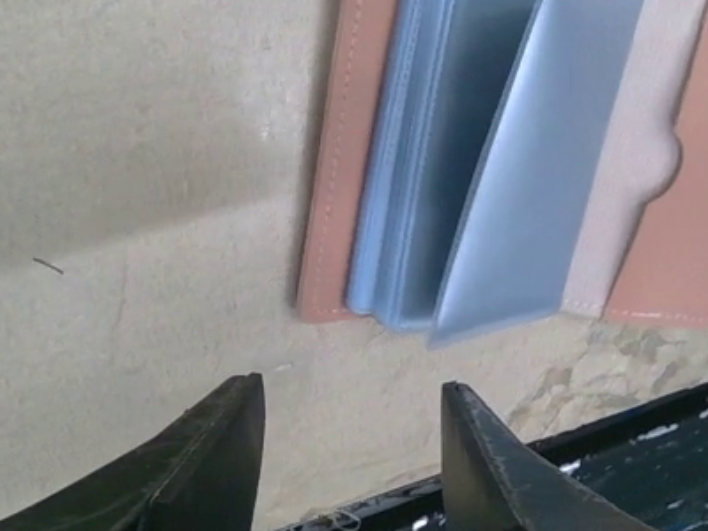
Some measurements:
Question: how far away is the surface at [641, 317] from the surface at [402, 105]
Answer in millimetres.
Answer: 112 millimetres

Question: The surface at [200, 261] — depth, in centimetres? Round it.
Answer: 19 centimetres

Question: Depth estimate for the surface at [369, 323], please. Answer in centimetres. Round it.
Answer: 22 centimetres

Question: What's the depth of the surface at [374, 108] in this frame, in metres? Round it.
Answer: 0.19 metres

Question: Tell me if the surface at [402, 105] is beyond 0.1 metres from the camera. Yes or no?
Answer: yes

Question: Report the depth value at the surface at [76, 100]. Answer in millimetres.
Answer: 166 millimetres

